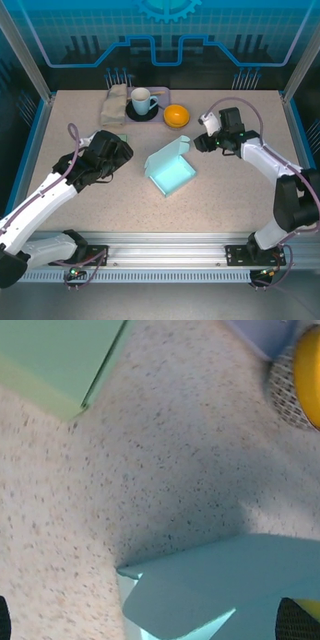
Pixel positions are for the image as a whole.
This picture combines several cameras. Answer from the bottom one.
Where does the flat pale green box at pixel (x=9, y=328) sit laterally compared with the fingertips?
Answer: 3.6 in to the left.
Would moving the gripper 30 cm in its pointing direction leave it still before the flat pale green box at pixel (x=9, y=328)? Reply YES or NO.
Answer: NO.
